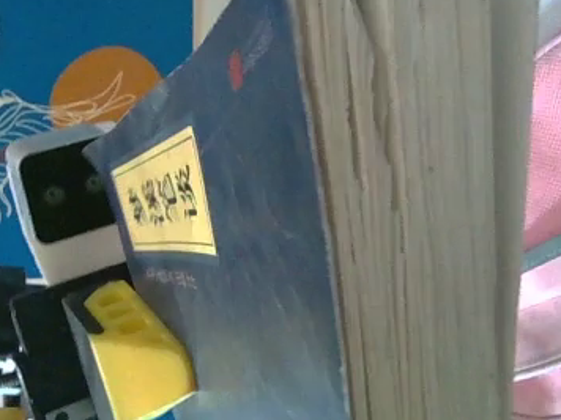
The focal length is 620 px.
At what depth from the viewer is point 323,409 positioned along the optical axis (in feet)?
0.244

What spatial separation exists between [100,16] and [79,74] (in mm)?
80

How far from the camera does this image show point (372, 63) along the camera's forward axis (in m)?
0.062

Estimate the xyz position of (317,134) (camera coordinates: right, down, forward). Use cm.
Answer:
(0.4, -0.7, 6.2)

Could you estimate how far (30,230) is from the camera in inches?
9.61

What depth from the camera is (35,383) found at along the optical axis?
24.5 cm

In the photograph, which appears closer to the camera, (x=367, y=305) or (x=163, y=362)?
(x=367, y=305)

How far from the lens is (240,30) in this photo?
0.075 meters

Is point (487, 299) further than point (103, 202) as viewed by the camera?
No

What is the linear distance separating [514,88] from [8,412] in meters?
0.076

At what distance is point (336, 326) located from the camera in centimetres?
6.5

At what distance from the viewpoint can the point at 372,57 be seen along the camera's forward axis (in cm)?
6.2

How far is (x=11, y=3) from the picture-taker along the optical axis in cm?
74.1

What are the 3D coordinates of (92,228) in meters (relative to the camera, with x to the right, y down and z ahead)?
(-0.080, 0.008, 0.255)

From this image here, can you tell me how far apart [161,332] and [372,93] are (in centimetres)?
15.7

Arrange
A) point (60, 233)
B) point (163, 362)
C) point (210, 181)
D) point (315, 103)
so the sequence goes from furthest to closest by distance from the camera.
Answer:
point (60, 233)
point (163, 362)
point (210, 181)
point (315, 103)

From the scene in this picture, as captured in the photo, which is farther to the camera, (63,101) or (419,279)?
(63,101)

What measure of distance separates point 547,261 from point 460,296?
0.927 ft

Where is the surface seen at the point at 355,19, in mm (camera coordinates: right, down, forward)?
(7, -18, 61)

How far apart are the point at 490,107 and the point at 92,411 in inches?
9.36

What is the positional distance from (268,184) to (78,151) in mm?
187

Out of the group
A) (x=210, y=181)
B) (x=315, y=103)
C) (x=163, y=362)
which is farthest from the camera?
(x=163, y=362)

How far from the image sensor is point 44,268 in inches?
9.85
